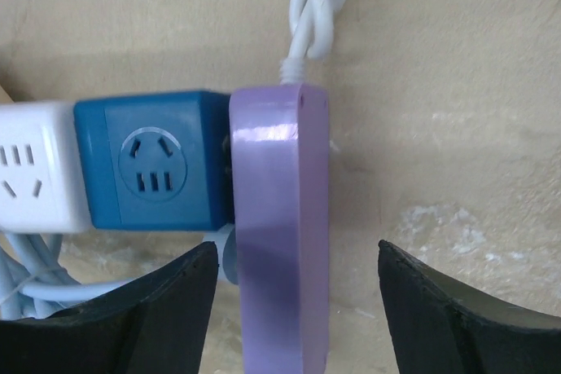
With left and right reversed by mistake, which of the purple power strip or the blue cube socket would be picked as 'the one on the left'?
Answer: the purple power strip
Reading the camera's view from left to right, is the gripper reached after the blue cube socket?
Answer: yes
